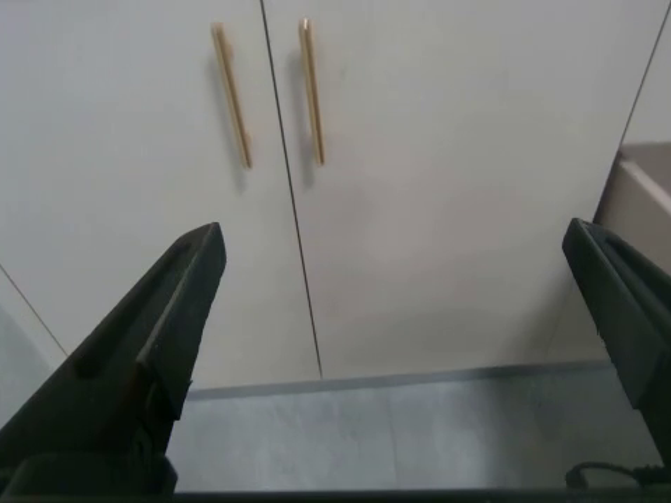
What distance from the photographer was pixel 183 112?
1.501 ft

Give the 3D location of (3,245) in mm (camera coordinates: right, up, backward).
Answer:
(-374, 7, -536)

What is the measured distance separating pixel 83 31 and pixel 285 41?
0.17m

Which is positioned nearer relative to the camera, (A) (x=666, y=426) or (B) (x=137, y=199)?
(A) (x=666, y=426)

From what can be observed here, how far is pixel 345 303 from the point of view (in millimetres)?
660

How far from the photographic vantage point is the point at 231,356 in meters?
0.71

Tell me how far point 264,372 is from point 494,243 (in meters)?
0.41

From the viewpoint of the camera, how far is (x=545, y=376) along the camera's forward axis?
87.4 cm

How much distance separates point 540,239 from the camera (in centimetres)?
60.9

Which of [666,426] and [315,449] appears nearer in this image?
[666,426]

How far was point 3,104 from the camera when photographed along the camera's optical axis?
0.44 metres

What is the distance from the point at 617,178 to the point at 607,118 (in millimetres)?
105

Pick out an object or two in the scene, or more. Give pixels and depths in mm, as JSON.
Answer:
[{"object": "cabinet doors", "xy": [449, 182], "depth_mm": 538}]

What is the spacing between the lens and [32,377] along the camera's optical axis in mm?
641

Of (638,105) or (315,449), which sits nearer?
(638,105)

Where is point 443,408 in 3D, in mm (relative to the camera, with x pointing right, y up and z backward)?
(204, -296, -847)

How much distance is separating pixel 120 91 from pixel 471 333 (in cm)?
58.3

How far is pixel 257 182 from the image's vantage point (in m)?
0.52
